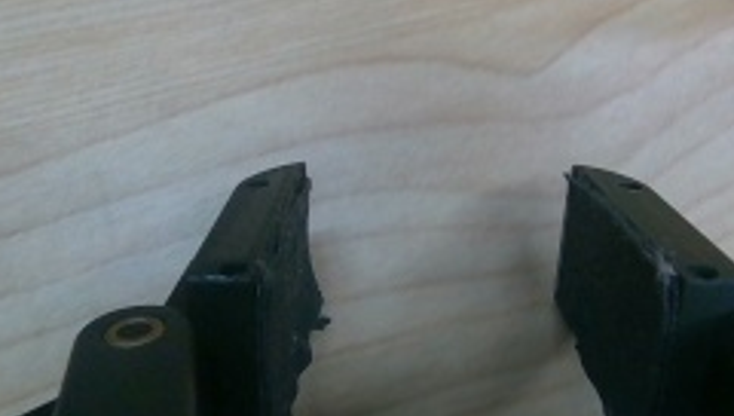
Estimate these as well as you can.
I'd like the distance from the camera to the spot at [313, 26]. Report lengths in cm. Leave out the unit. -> 12.9
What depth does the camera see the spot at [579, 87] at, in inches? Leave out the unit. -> 4.9
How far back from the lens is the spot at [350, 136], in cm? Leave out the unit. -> 12.1
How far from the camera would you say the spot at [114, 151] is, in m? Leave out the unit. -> 0.121
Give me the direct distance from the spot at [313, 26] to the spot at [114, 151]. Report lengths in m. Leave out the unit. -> 0.044
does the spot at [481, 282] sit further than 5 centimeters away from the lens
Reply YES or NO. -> YES
